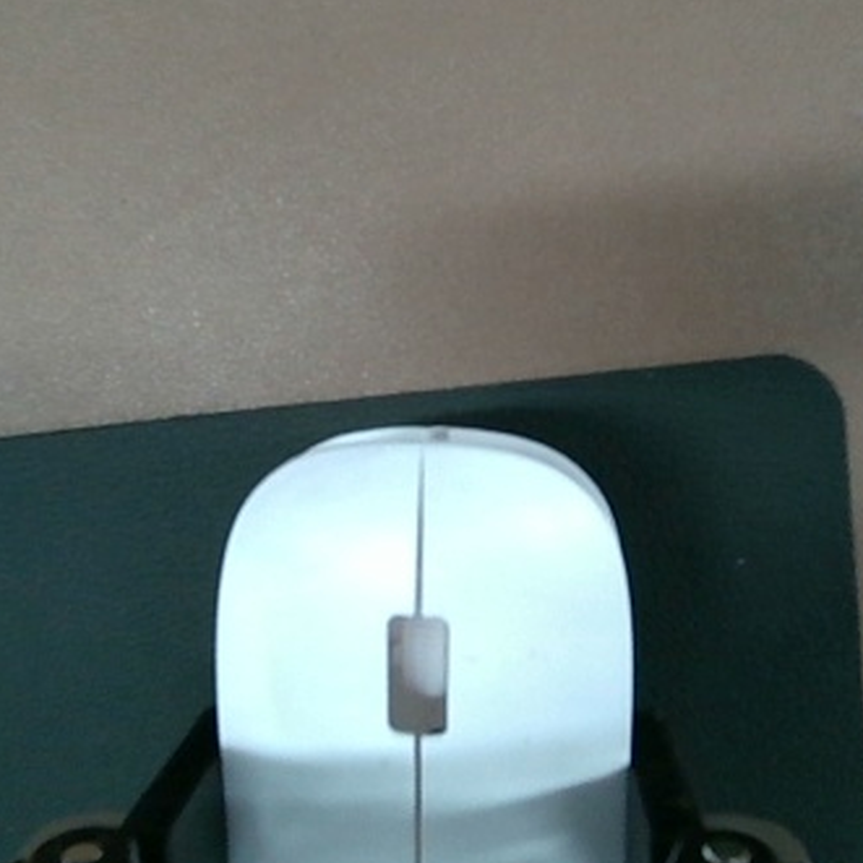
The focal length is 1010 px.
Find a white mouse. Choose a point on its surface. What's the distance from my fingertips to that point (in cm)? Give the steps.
Where the fingertips would meet: at (429, 794), depth ≈ 16.4 cm
White mouse: at (423, 590), depth ≈ 12.9 cm
Forward = object depth − fingertip depth = 12.9 − 16.4 = -3.5 cm
Right of the fingertips ≈ 0.1 cm
Down from the fingertips ≈ -4.0 cm
Total distance = √(forward² + right² + down²) = √((-3.5)² + 0.1² + (-4.0)²) = 5.3 cm
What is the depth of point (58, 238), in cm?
16.9
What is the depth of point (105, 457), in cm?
17.2
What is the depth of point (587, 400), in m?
0.165
